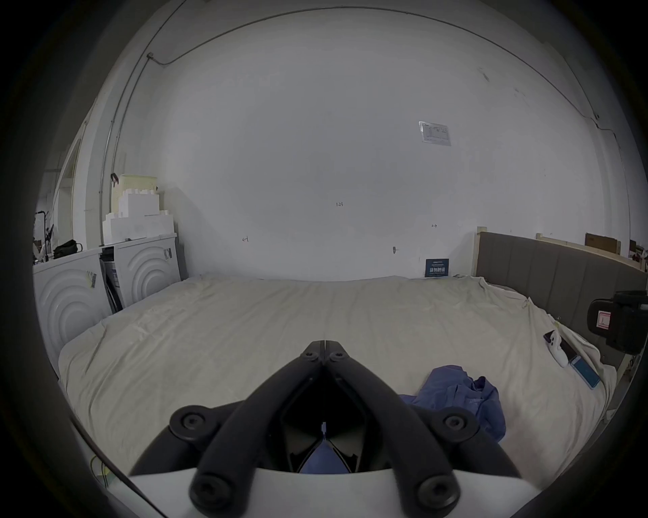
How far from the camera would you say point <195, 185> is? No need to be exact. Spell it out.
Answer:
forty-seven inches
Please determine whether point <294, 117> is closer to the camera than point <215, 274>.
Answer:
yes
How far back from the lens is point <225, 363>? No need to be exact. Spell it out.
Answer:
sixteen inches
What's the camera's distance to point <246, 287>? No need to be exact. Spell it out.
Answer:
forty inches
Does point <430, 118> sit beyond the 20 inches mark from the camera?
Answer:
yes
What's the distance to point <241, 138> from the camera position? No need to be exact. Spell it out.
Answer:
forty-three inches
